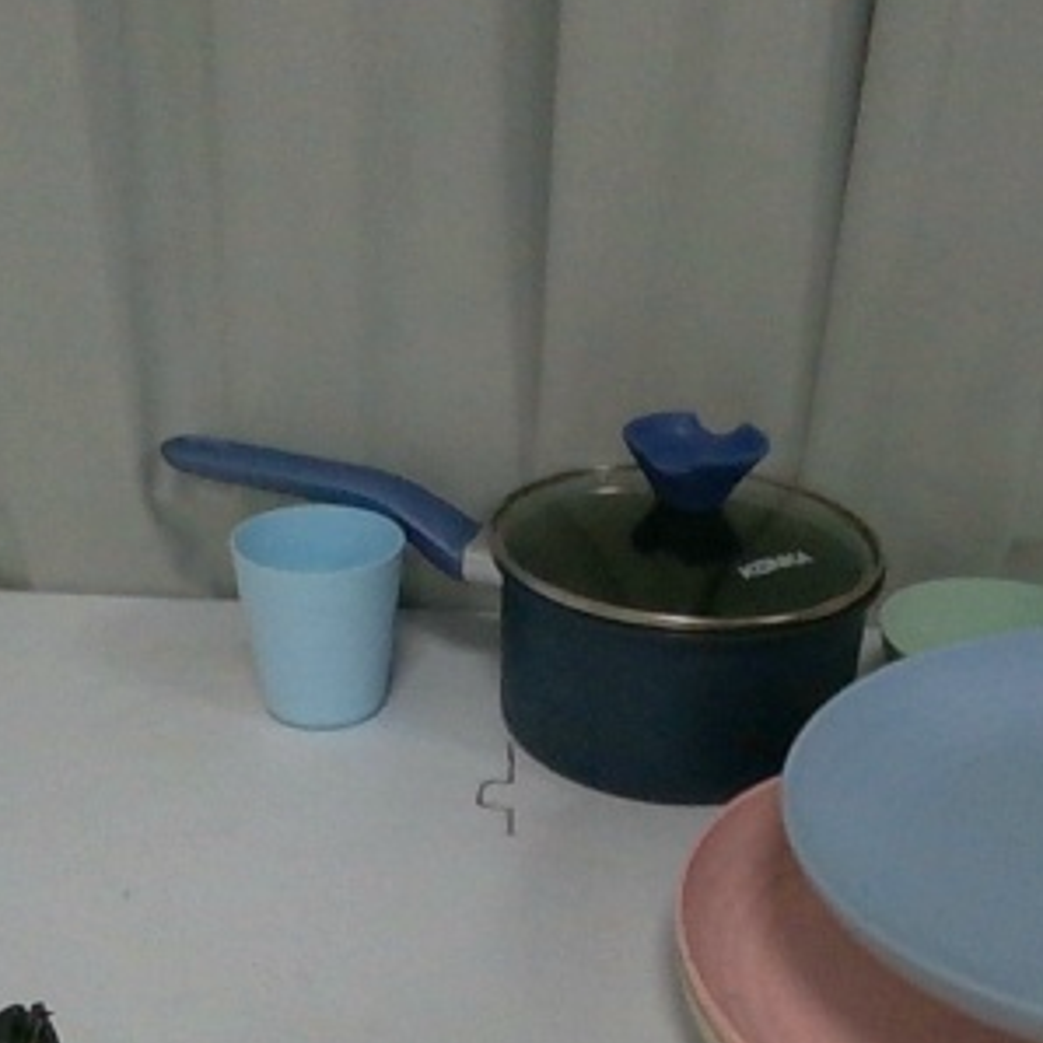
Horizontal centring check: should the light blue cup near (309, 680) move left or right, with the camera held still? right
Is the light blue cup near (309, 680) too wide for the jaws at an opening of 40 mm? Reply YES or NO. YES
